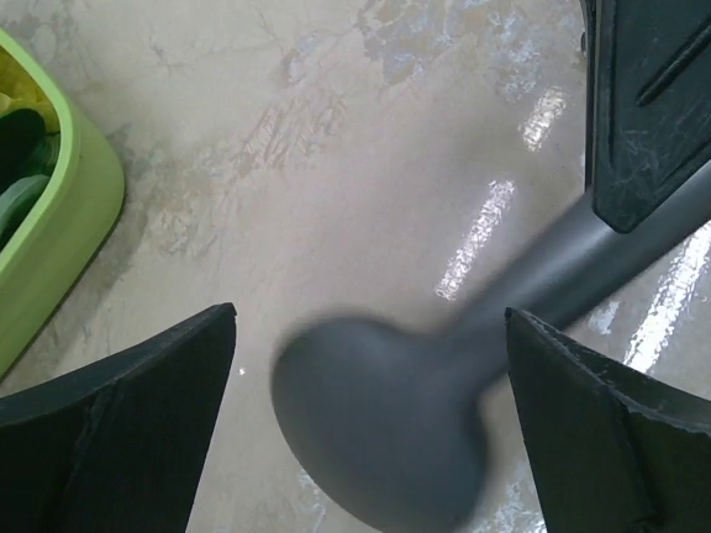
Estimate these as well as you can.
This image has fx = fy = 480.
Is the green tray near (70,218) at a distance of less than 0.16 metres from the tips of the gripper fingers? Answer: no
